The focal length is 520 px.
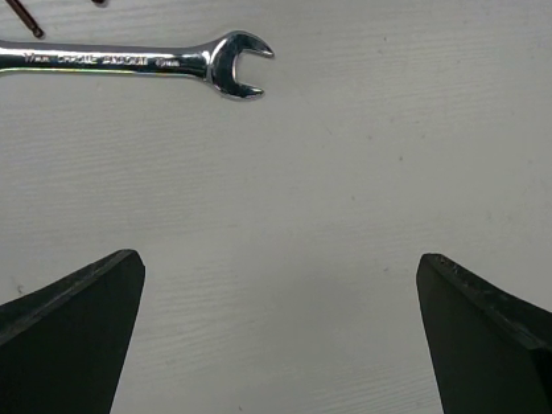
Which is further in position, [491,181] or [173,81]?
[491,181]

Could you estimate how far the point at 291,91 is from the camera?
30.5 centimetres

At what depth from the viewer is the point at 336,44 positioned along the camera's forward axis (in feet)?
1.000

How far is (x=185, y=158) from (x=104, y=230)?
62mm

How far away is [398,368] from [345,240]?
10.1cm

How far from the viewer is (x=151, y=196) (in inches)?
11.91

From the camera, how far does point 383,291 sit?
339mm

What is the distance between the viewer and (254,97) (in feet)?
0.990

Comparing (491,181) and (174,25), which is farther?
(491,181)

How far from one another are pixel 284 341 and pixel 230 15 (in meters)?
0.202

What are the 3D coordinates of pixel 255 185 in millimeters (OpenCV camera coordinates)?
(-12, -13, 312)

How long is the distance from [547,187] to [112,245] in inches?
11.30

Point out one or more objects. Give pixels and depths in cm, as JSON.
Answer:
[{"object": "silver open-end wrench", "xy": [99, 57], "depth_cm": 28.3}]

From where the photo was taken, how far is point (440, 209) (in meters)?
0.335

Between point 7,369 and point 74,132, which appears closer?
point 7,369

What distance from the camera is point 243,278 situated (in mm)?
321

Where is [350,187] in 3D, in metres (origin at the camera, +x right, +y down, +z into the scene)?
(0.047, -0.012, 0.322)

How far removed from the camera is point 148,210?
0.996 ft
